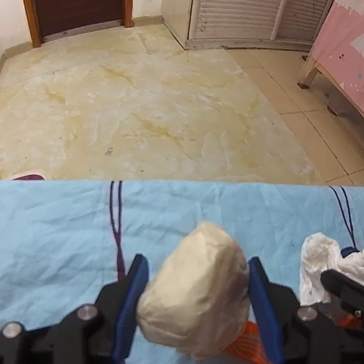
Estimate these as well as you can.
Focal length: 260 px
When the cream wad at pixel (x=196, y=294) and pixel (x=361, y=106) are compared by distance to the camera, the closer is the cream wad at pixel (x=196, y=294).
When pixel (x=359, y=145) and pixel (x=143, y=9) are compared by distance to the camera, the closer is pixel (x=359, y=145).
The z-distance from the camera to pixel (x=227, y=6) is 1.55 m.
The range from the camera to pixel (x=153, y=94) is 1.45 m.
The camera's distance to pixel (x=249, y=6) comes out to 1.58 m.
